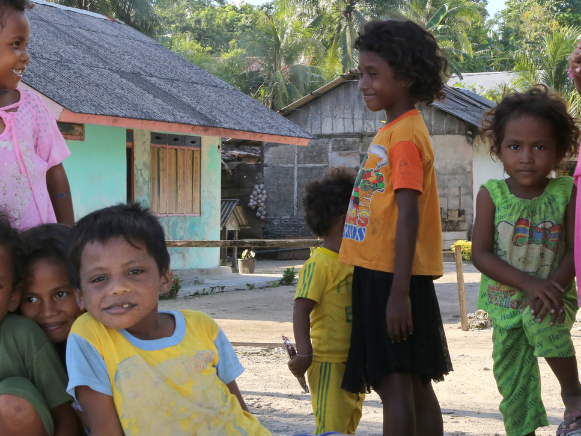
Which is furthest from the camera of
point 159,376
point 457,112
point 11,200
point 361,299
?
point 457,112

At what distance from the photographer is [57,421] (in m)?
2.50

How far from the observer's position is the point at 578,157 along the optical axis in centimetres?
305

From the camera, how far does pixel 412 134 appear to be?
3.31 m

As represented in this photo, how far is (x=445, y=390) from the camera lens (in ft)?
20.9

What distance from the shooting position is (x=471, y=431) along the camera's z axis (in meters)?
5.22

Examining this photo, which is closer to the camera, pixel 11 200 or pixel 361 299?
pixel 11 200

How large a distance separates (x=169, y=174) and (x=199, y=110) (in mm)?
1335

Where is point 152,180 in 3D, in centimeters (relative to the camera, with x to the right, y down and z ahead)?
(-225, -61, 1408)

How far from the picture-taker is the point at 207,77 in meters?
16.4

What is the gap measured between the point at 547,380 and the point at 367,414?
5.35 ft

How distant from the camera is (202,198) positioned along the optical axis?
15207 mm

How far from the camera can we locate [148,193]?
45.6 ft

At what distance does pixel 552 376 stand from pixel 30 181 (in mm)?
5129

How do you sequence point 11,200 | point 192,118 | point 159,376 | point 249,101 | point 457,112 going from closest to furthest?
1. point 159,376
2. point 11,200
3. point 192,118
4. point 249,101
5. point 457,112

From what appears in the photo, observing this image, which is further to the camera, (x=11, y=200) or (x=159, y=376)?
(x=11, y=200)

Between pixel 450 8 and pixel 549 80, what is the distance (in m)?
8.27

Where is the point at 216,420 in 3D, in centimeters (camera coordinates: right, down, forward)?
(-20, 55, 238)

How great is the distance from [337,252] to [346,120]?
65.5 ft

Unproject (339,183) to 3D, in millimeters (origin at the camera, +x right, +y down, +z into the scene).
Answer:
(219, -153, 3842)

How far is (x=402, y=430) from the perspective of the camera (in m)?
3.15

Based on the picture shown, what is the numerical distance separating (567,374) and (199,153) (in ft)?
41.0

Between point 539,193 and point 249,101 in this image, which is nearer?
point 539,193
